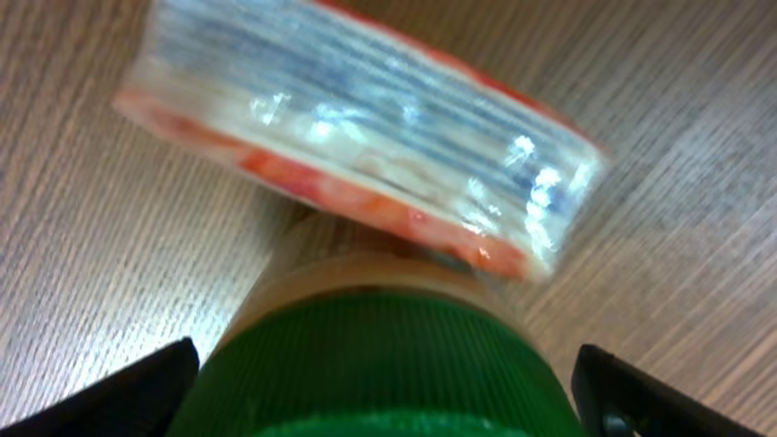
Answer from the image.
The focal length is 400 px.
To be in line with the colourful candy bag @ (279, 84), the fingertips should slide 26 millimeters left.
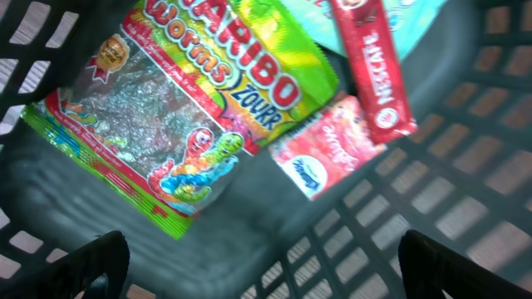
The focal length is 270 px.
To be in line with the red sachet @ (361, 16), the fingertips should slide 59 millimeters right.
